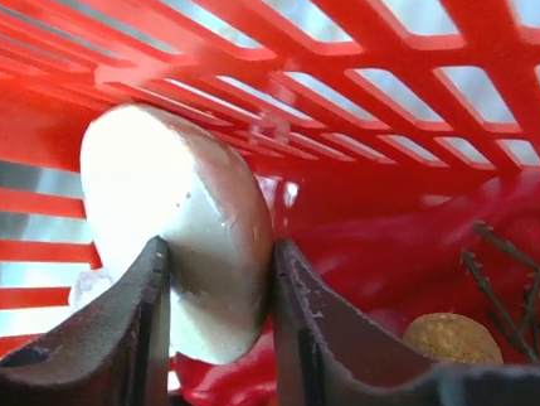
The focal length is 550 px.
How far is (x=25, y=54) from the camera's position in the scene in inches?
4.56

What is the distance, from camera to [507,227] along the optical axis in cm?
14.1

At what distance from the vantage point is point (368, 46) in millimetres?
90

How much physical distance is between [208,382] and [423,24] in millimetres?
145

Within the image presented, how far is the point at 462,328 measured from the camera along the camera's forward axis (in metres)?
0.13

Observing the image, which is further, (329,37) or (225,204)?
(329,37)

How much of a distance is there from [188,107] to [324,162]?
6.2cm

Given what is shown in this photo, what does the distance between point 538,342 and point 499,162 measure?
0.04m

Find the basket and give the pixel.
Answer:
(463, 34)

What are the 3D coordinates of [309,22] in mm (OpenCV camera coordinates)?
(15, -73, 218)

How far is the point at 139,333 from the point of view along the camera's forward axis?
0.09 m

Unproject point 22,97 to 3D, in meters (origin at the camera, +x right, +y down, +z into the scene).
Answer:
(-0.068, -0.029, 0.145)

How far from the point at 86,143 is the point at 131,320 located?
76 millimetres

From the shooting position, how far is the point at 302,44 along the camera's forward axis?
0.311 feet

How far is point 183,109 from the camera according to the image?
14.4cm

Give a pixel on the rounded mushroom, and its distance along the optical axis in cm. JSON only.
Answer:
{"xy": [180, 197], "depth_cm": 12.7}

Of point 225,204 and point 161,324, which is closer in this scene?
point 161,324

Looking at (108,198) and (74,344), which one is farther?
(108,198)

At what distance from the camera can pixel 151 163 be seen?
13.1cm
